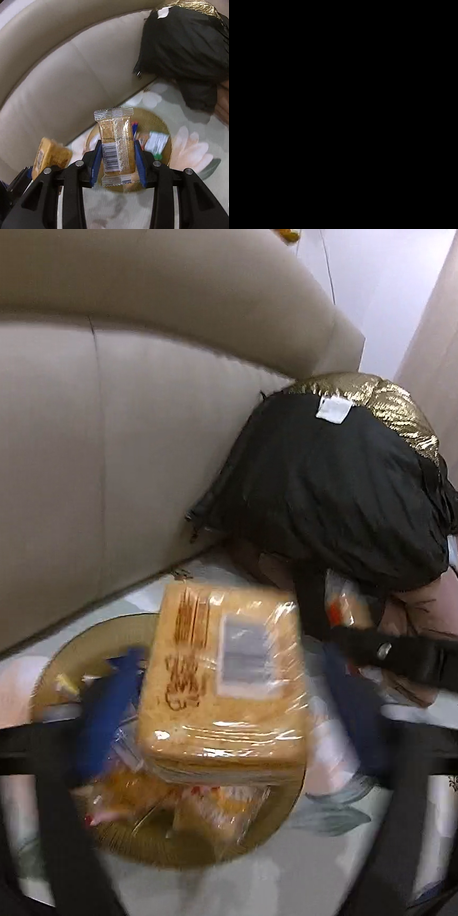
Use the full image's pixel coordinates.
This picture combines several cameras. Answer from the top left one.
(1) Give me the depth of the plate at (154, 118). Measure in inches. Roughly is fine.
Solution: around 12 in
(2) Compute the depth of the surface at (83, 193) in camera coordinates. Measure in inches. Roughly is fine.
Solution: around 12 in
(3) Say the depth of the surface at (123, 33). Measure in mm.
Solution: around 314 mm
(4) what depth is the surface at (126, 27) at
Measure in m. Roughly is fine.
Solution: around 0.31 m
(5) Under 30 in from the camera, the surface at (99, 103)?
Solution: yes
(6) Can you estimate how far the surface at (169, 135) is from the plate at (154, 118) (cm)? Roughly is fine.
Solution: around 7 cm
